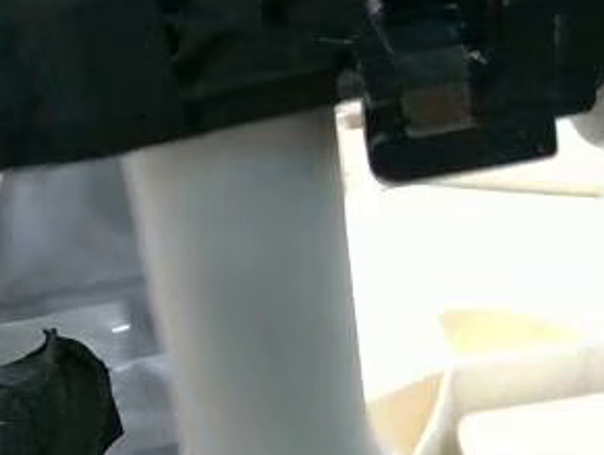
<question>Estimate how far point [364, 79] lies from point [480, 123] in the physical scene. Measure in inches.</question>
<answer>Best guess: 0.7 inches.</answer>
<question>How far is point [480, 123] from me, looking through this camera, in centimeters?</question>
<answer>11.4 centimeters from the camera.</answer>
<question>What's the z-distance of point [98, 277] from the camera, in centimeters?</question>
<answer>Point [98, 277] sits about 38.9 centimeters away.</answer>
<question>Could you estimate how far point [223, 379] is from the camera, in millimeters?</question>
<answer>The depth is 150 millimeters.</answer>
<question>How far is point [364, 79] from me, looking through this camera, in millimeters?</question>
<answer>About 107 millimeters from the camera.</answer>
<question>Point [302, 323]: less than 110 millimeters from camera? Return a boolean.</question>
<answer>false</answer>
